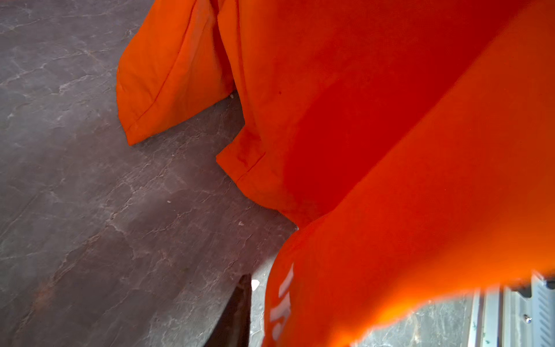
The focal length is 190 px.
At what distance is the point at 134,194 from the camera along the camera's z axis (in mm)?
204

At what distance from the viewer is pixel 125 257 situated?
0.180 m

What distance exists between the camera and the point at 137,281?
175 mm

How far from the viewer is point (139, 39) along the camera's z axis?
0.174m

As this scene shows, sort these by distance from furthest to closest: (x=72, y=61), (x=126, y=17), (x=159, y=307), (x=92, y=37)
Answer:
1. (x=126, y=17)
2. (x=92, y=37)
3. (x=72, y=61)
4. (x=159, y=307)

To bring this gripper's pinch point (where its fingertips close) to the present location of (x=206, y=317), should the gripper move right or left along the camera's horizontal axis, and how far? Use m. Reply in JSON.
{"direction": "left", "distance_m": 0.062}

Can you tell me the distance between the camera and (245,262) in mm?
206

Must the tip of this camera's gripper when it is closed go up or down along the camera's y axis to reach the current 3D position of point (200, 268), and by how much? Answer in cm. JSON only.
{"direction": "down", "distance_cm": 3.8}

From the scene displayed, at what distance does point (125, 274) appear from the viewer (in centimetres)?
17.5

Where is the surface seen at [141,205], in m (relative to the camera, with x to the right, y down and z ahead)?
(-0.139, 0.032, 0.201)

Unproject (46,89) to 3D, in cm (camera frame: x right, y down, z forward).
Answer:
(-26.4, -8.9, 22.3)

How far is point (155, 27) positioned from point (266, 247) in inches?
8.59

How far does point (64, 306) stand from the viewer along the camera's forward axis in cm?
15.5

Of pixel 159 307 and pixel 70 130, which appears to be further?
pixel 70 130

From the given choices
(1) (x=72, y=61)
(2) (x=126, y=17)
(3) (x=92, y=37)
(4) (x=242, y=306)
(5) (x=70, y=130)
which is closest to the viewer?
(4) (x=242, y=306)

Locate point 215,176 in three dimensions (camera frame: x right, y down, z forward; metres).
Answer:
(-0.073, 0.005, 0.238)

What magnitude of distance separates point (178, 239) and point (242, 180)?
0.087m

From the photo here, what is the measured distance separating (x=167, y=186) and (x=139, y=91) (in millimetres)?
94

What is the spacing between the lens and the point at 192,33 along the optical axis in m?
0.156

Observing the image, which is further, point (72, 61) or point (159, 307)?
point (72, 61)

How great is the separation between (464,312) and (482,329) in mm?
27

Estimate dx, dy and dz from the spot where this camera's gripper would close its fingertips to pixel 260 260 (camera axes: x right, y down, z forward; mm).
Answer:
(-16, 38, 117)

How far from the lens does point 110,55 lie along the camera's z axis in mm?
267

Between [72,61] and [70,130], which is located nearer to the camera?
[70,130]

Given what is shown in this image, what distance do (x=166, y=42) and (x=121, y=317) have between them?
0.216 m

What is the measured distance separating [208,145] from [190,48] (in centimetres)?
11.1

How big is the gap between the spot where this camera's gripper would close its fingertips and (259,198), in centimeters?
13.2
